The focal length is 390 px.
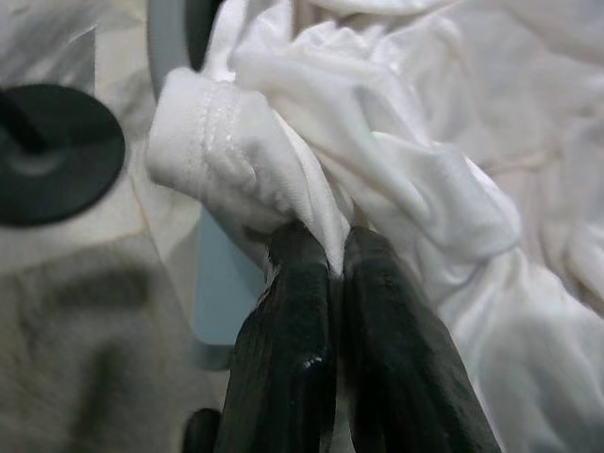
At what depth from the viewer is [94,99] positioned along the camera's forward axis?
791 mm

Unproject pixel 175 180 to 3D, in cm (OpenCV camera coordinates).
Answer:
(-3.1, -1.1, 9.2)

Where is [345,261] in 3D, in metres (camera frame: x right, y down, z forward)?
(0.009, 0.007, 0.077)

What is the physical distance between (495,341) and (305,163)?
0.230 feet

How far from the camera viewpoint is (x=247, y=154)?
0.271ft

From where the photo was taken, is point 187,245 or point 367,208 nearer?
point 367,208

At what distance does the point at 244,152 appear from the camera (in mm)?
83

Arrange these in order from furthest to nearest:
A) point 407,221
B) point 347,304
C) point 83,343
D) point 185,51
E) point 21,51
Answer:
point 21,51 → point 83,343 → point 185,51 → point 407,221 → point 347,304

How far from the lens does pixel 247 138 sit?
8.3 cm

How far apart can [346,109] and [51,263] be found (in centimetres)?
76.5

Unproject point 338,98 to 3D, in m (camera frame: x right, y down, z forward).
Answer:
(0.008, -0.031, 0.091)

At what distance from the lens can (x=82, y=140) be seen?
2.495 ft

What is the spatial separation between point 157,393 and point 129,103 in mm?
594

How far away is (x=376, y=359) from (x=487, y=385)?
5.9 cm

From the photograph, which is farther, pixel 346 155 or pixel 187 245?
pixel 187 245

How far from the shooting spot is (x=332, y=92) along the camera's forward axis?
0.09 metres

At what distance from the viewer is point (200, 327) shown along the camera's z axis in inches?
16.57

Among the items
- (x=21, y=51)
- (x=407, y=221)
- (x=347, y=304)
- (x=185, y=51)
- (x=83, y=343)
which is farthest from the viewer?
(x=21, y=51)

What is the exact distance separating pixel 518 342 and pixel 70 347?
72.7 cm

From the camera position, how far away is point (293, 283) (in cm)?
6.6

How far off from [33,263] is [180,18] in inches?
27.59

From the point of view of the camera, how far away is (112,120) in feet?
2.57

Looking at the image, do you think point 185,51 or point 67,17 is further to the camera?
point 67,17
